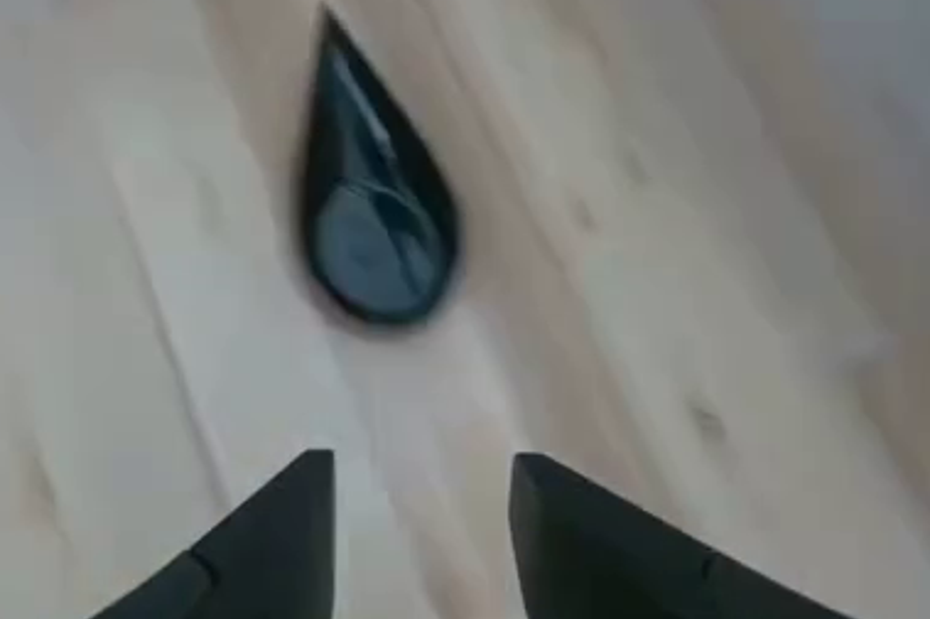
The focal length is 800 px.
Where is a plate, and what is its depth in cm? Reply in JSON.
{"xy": [374, 185], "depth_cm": 25.0}
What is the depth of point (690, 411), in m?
0.248
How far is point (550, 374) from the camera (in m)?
0.246
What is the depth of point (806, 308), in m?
0.262
